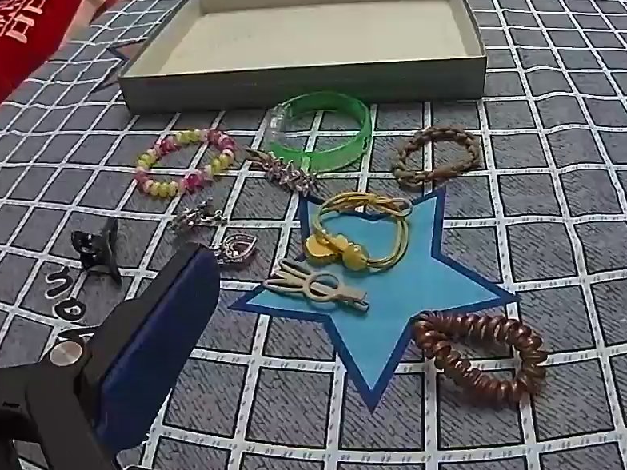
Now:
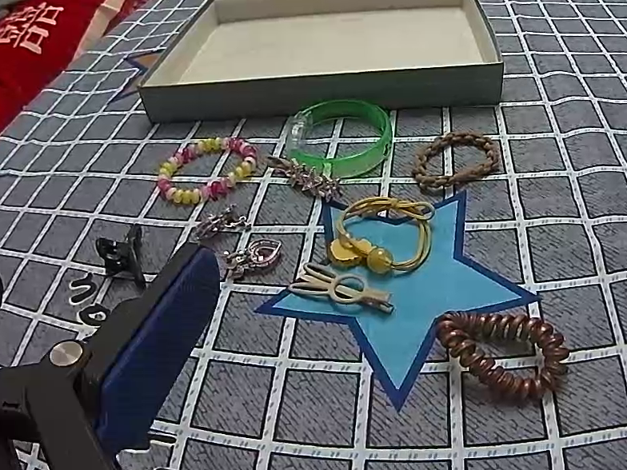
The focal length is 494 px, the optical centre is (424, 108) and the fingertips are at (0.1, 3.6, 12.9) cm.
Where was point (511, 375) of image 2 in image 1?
[487, 377]
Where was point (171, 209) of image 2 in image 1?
[148, 202]
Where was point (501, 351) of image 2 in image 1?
[478, 352]
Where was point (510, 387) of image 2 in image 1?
[486, 389]
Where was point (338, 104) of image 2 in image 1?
[318, 96]
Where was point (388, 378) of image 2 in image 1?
[361, 378]
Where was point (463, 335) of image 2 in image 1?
[439, 336]
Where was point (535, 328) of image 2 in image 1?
[512, 329]
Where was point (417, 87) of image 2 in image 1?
[399, 80]
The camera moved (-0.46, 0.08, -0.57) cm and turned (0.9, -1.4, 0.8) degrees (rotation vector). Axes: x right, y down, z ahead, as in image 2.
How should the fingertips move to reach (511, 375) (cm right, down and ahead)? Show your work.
Same point in image 1: (487, 377)
Lens distortion: too large to triangulate
Depth by eye ≈ 18.3 cm
Right of the camera ≈ 3.7 cm
Down from the camera ≈ 11.2 cm
Offset = (right, down, depth) - fingertips = (3.7, 11.2, 18.3) - (0.1, 3.6, 12.9) = (3.6, 7.6, 5.4) cm
If I closed now, would that point be between the fingertips? no
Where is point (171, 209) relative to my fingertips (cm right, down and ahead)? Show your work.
Same point in image 1: (148, 202)
Lens distortion: too large to triangulate
Depth by eye ≈ 28.2 cm
Right of the camera ≈ -16.2 cm
Down from the camera ≈ 6.5 cm
Offset = (right, down, depth) - fingertips = (-16.2, 6.5, 28.2) - (0.1, 3.6, 12.9) = (-16.3, 2.9, 15.3) cm
If I closed now, would that point be between the fingertips? no
